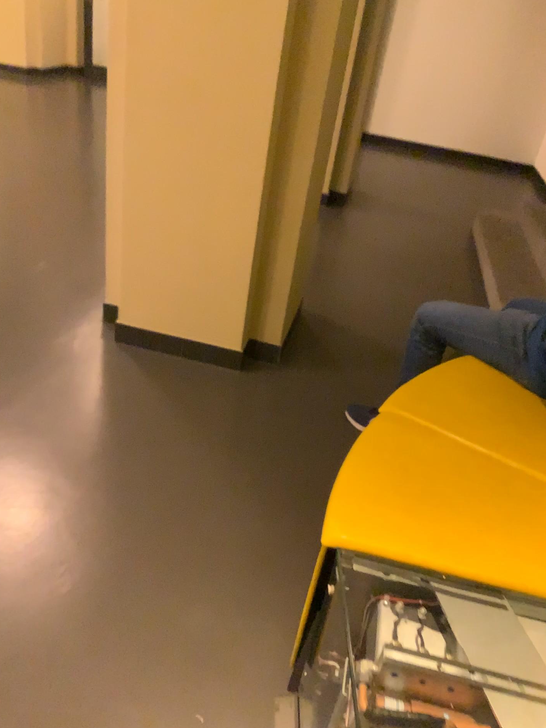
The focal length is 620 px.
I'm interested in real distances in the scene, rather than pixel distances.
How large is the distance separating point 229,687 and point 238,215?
1.52 m

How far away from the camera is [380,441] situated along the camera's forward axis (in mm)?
1475

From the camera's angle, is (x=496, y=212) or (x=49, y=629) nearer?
(x=49, y=629)

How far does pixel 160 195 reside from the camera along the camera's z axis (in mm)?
2266

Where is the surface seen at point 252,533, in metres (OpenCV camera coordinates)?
(-0.06, 0.50, 1.84)

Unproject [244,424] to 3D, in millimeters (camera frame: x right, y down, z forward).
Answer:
(-106, 219, 2278)

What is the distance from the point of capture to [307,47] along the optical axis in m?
2.03

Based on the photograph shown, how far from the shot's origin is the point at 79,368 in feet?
7.92

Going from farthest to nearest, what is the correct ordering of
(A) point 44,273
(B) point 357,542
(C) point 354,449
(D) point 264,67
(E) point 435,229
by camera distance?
(E) point 435,229, (A) point 44,273, (D) point 264,67, (C) point 354,449, (B) point 357,542

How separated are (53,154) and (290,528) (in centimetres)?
369

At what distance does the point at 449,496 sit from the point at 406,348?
0.84 metres

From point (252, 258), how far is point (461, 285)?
1.80 metres

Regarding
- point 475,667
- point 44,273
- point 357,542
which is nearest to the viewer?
point 475,667

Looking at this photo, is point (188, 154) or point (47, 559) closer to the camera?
point (47, 559)

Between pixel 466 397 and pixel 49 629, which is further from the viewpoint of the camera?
pixel 466 397

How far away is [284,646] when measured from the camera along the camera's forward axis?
153 cm

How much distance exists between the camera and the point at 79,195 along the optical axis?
13.5 feet

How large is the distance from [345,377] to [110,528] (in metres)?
1.25

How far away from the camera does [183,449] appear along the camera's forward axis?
2106 millimetres

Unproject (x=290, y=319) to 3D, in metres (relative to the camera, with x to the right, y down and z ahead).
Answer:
(0.08, -0.19, 2.69)

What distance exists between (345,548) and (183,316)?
1521 millimetres

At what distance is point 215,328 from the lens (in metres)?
2.52

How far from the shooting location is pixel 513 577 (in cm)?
116
